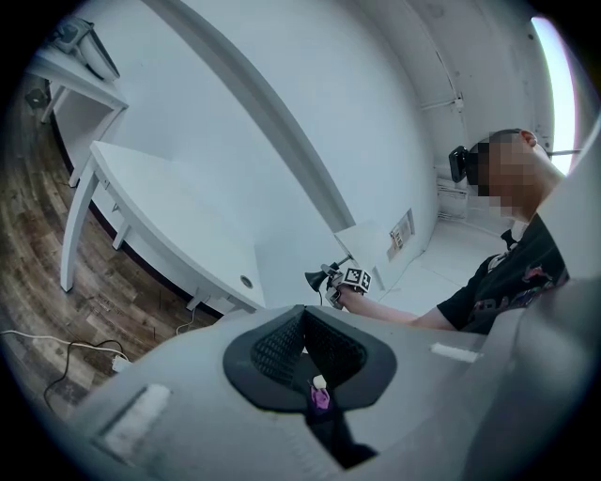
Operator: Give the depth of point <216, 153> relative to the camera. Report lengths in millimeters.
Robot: Around 716 millimeters
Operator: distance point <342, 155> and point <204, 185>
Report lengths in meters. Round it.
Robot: Around 0.91 meters
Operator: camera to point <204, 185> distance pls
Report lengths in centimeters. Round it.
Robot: Around 75 centimeters
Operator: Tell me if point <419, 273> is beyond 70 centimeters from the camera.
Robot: Yes
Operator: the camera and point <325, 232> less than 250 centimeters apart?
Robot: Yes
